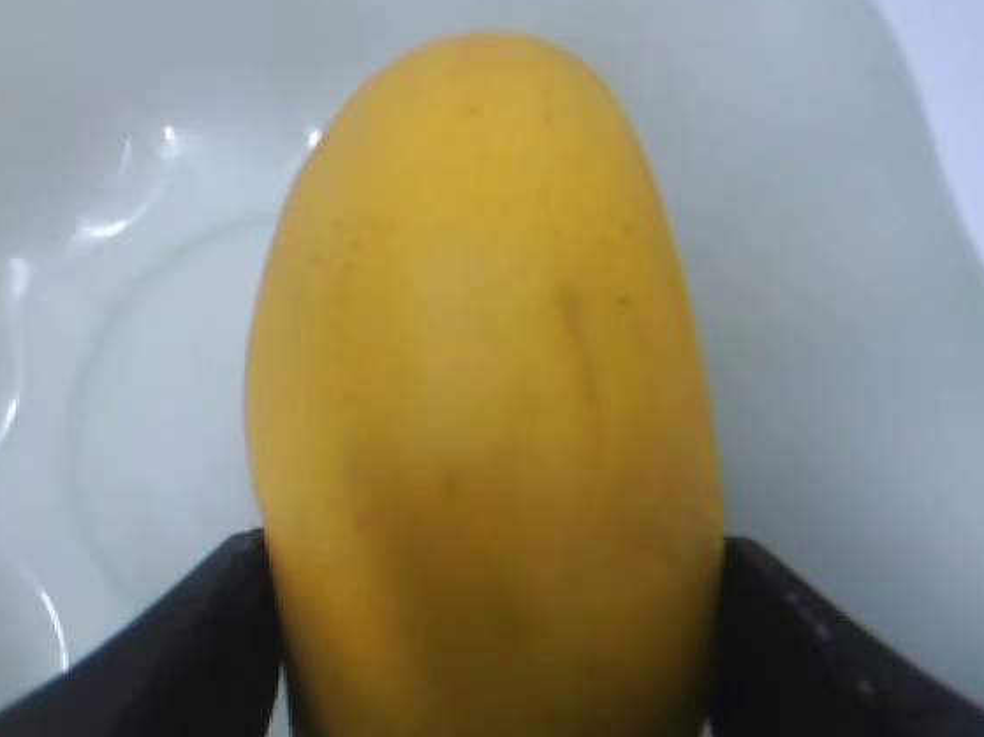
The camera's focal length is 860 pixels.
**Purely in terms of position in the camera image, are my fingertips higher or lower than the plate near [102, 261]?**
lower

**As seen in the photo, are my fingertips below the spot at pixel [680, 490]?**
yep

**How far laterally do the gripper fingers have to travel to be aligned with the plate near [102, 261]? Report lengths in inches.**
left: 3.0

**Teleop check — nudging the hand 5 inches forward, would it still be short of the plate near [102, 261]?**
nope

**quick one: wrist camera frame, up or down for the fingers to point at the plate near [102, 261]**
up

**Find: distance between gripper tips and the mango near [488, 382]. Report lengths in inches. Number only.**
1.8

